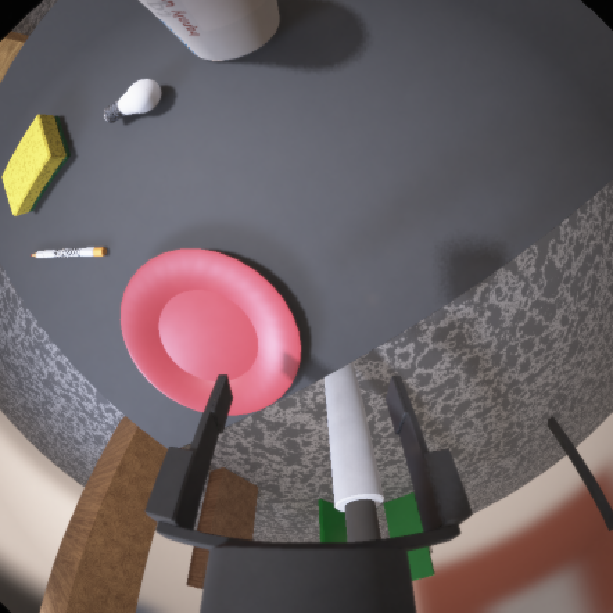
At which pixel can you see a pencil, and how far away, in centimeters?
(72,253), 18.3 centimeters

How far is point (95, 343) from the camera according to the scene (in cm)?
23.7

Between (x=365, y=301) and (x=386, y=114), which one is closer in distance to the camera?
(x=386, y=114)

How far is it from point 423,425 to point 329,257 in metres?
1.417

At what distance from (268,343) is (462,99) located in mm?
274

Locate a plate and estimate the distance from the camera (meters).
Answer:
[210,330], 0.225 meters

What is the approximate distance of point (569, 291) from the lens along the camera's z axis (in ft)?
2.944

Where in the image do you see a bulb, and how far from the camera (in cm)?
(135, 100), 11.9 cm

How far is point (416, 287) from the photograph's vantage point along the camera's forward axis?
21.2 centimetres

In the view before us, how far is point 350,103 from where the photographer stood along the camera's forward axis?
150 millimetres

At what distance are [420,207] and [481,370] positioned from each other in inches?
50.57

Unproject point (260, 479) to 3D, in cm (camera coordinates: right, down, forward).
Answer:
(-32.7, 117.7, 149.3)

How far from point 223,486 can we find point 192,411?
149.9 cm

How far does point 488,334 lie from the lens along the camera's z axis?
1003 millimetres

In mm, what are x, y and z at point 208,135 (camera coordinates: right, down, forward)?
(-74, -130, 159)

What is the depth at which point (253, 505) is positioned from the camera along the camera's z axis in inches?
54.37

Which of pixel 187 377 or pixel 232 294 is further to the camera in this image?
pixel 187 377

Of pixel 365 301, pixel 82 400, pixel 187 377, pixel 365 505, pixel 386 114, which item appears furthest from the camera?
pixel 82 400

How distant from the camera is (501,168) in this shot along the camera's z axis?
0.162m

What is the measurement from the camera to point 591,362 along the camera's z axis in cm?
113.6
